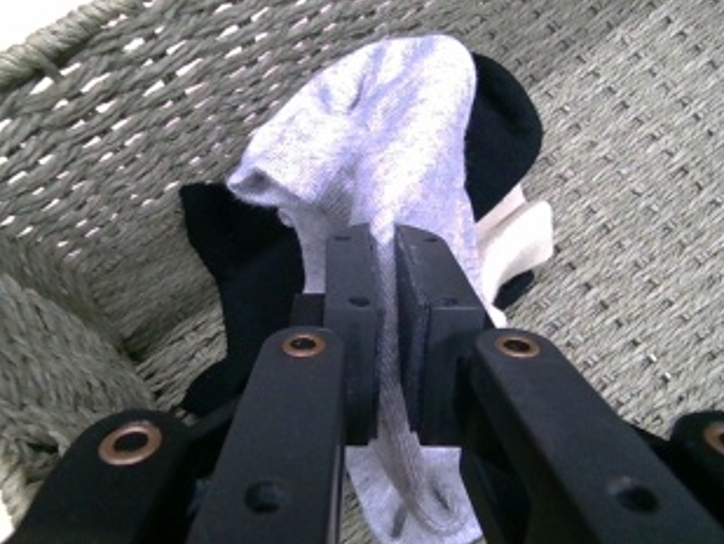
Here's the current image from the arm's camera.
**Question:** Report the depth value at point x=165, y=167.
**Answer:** Around 19.4 cm.

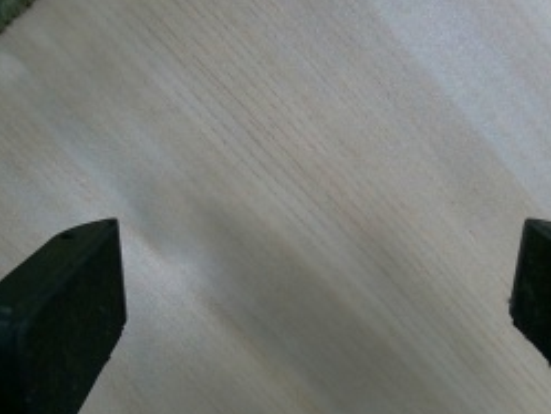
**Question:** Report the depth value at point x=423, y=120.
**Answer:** Around 12.4 cm.

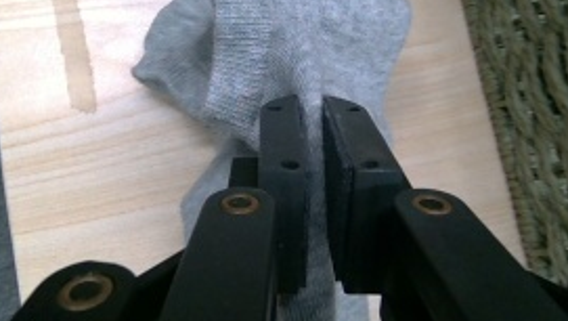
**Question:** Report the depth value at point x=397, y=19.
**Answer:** Around 13.8 cm.

